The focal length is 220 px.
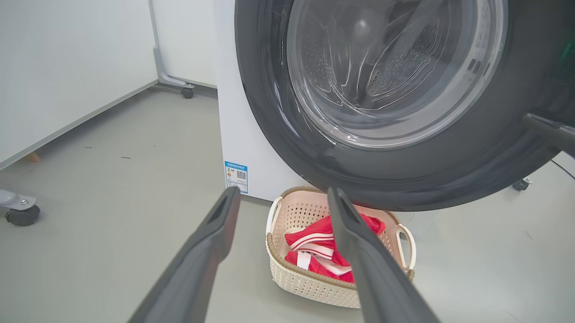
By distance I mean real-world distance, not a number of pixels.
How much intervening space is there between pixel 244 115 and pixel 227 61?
0.109 m

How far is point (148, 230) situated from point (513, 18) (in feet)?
2.628

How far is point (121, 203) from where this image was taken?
1.972 ft

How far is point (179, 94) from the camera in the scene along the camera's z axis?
119.1 centimetres

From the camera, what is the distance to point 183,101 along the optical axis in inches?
44.44

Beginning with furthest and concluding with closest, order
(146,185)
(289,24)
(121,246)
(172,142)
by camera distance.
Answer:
(172,142) → (146,185) → (121,246) → (289,24)

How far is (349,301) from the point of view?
0.392 m

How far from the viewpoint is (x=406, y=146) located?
40.1cm

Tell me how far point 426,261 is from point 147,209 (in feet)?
2.526

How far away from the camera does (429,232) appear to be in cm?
65.3

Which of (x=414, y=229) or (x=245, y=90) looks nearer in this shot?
(x=245, y=90)

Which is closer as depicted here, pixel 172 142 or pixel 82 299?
pixel 82 299

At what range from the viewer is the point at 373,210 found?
0.503 m

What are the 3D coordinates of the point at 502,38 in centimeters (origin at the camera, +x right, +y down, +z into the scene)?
(31.2, -19.8, 30.0)

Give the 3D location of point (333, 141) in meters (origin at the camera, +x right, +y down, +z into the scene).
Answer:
(0.090, -0.063, 0.433)

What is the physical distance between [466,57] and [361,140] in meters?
0.211

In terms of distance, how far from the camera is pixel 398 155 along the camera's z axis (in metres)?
0.407

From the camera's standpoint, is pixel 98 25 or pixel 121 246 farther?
pixel 98 25

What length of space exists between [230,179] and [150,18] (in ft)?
3.005

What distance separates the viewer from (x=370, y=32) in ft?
1.189

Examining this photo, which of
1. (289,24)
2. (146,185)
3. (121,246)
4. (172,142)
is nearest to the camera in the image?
(289,24)

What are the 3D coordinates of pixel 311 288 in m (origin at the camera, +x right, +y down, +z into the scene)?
(0.041, 0.202, 0.383)

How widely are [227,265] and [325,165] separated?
0.321 m
